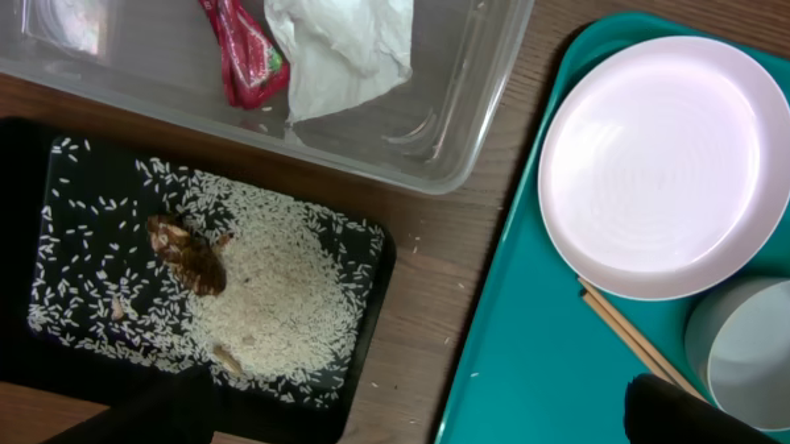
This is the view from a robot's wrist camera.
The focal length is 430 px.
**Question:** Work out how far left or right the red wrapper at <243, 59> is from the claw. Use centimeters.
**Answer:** Left by 11.5 cm

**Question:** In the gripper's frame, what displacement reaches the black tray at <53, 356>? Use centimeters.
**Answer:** Left by 29.2 cm, down by 15.9 cm and forward by 18.8 cm

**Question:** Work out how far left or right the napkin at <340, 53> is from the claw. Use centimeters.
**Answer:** Left by 5.2 cm

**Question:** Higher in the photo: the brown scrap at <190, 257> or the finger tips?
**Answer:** The brown scrap at <190, 257>

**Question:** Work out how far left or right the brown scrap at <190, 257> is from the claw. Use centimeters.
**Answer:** Left by 16.6 cm

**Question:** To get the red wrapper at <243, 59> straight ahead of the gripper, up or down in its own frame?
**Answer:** Up

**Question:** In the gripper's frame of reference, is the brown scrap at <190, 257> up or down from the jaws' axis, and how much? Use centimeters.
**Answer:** Down by 7.4 cm

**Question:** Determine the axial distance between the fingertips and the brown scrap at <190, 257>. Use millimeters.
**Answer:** 196 mm

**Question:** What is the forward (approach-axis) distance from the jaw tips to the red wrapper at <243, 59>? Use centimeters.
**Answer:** 22.4 cm

